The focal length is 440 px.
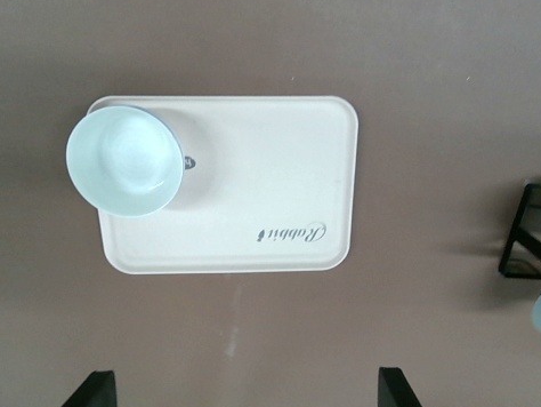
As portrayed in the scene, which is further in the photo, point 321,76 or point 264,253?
point 264,253

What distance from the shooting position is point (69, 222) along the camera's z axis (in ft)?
1.783

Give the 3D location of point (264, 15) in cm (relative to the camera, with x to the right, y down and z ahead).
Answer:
(-0.7, -19.9, 47.1)

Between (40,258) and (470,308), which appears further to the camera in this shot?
(470,308)

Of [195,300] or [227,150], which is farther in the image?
[195,300]

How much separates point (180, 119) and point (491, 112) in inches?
14.33

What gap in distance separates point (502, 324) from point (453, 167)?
26.0cm

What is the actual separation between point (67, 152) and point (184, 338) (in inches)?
11.81

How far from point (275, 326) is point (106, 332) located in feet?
0.757

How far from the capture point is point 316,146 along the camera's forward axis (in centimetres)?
52.2

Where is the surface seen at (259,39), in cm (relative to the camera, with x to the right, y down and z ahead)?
(-1.2, -17.7, 48.0)

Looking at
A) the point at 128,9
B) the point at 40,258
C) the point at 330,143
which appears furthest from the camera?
the point at 40,258

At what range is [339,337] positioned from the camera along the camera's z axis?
623 mm

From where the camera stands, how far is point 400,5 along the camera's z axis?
1.554 ft

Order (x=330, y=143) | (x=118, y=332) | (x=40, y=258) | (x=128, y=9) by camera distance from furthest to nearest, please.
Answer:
(x=118, y=332) → (x=40, y=258) → (x=330, y=143) → (x=128, y=9)

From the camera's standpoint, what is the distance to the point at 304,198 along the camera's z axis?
0.544 meters

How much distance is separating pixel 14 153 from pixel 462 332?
634 millimetres

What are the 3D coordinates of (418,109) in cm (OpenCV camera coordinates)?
(17.3, -11.0, 51.4)

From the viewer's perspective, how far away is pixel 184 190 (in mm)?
535

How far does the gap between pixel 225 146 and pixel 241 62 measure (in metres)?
0.096

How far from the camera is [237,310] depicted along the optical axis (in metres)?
0.599

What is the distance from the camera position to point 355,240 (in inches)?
22.46

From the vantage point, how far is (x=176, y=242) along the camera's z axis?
0.559 m
